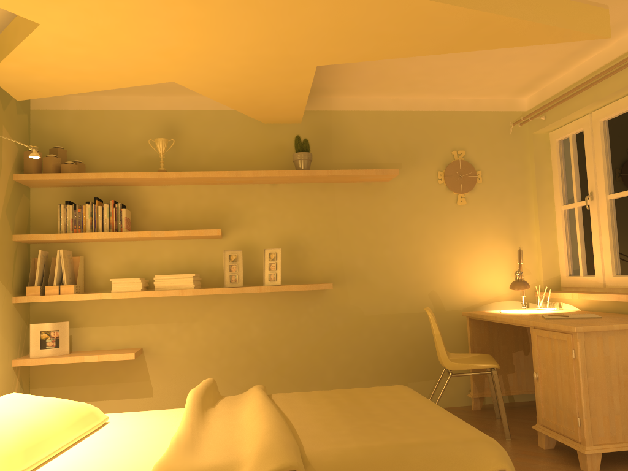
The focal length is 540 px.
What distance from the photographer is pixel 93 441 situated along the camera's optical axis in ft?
7.28

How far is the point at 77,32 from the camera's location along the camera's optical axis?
95.7 inches

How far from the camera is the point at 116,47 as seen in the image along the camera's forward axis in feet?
8.54

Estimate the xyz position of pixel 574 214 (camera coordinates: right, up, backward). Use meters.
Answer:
(1.96, 0.15, -4.10)

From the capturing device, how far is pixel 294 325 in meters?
4.02

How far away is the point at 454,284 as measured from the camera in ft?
13.8

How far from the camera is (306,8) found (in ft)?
7.55

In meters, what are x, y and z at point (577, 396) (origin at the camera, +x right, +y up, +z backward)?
(1.33, -0.82, -2.75)

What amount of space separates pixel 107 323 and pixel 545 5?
3.32 m

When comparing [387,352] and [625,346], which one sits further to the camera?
[387,352]

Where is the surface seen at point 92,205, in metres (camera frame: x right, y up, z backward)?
(-1.50, 0.20, -3.67)

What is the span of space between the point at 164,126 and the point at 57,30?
1600 mm

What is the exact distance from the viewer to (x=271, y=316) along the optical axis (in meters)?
4.00

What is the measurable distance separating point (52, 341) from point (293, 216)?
1848mm

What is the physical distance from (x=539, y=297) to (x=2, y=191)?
3.74 meters

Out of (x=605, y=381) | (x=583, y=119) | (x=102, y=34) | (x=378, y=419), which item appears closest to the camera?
(x=378, y=419)

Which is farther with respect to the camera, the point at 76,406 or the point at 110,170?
the point at 110,170

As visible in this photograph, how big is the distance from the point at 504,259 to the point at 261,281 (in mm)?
1914

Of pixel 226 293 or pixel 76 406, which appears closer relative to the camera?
pixel 76 406

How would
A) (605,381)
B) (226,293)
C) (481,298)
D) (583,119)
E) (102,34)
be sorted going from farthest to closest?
(481,298) > (583,119) > (226,293) > (605,381) > (102,34)

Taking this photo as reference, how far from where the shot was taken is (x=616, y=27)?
10.4 feet

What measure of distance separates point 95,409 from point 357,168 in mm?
2531

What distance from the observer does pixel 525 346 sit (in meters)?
4.07
